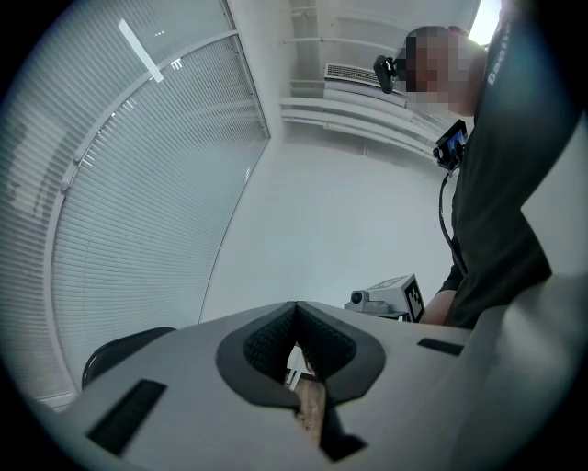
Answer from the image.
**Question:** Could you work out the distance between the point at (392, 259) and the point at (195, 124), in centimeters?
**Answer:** 189.7 centimeters.

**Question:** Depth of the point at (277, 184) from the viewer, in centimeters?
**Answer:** 143.2 centimeters.

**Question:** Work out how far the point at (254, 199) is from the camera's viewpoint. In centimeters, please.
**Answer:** 140.1 centimeters.

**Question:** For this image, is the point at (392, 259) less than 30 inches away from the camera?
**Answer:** No.

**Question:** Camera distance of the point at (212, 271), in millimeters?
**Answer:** 1104 millimeters.

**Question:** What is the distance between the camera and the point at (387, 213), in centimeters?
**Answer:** 129.4 centimeters.

